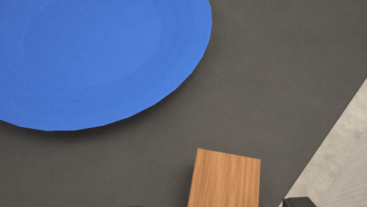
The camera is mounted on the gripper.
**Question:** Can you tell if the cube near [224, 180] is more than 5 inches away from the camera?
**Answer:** Yes

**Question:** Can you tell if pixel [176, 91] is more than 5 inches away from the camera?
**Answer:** Yes

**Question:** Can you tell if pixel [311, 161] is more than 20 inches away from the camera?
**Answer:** Yes

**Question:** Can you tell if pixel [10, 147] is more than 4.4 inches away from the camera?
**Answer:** Yes

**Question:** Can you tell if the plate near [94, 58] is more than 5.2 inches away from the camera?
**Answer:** Yes

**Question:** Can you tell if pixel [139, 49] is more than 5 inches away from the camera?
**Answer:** Yes

